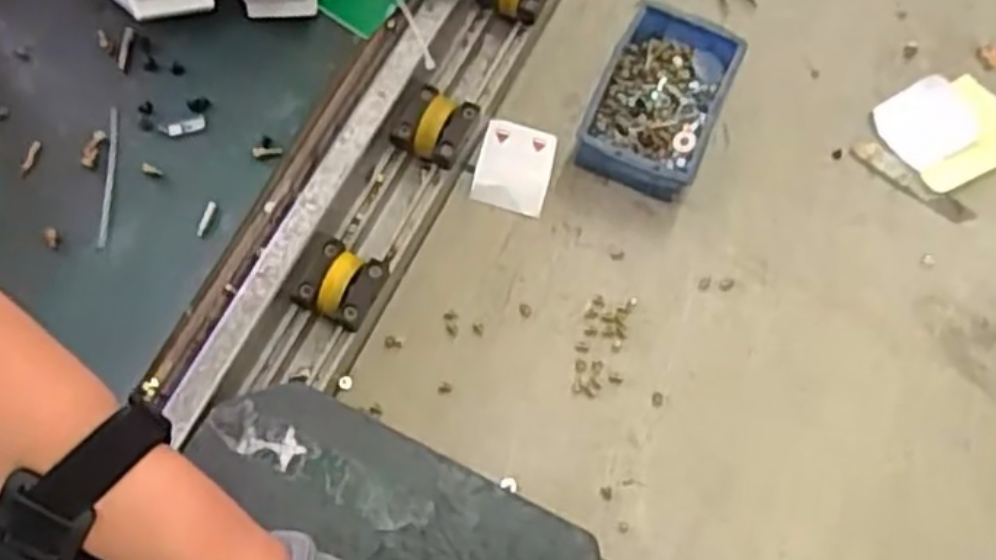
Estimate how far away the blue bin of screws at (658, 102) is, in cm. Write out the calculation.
Edges: (693, 16), (624, 186)
True size: about 14.7 cm
Apparent size = sqrt((693 - 624)^2 + (186 - 16)^2) = 183 px
Focal length: about 930 px
Distance from the camera = focal length * true size / apparent size = 930 * 14.7 / 183 = 74.7 cm
